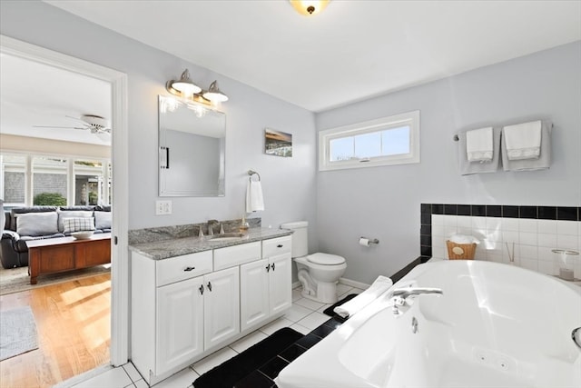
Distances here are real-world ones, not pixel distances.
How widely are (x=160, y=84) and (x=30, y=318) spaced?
100 inches

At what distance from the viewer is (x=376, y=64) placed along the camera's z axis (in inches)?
89.6

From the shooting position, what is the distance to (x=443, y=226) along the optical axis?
8.36 feet

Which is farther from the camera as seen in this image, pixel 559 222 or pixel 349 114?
pixel 349 114

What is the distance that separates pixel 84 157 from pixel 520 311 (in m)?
7.59

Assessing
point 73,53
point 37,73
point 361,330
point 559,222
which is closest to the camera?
point 361,330

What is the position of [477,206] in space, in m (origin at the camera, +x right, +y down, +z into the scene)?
(1.70, 0.12, 2.38)

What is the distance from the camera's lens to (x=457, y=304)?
1961 millimetres

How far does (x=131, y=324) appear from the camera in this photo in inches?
73.3

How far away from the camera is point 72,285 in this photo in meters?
3.41

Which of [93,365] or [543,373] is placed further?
[93,365]

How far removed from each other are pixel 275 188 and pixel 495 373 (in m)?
2.31

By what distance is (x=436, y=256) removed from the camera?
8.44ft

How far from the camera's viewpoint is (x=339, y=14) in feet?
5.41

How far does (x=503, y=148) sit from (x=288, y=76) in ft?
6.48

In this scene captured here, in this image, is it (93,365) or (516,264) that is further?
(516,264)

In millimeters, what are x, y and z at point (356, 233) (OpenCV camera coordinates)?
(800, 475, 3180)

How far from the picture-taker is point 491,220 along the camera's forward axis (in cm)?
231

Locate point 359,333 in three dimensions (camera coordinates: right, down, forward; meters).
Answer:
(0.33, 0.67, 1.27)

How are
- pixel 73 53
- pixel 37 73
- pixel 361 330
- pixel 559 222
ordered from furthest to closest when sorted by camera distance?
pixel 37 73
pixel 559 222
pixel 73 53
pixel 361 330

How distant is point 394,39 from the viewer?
6.30 feet

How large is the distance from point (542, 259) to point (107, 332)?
368 cm

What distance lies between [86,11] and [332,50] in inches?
65.1
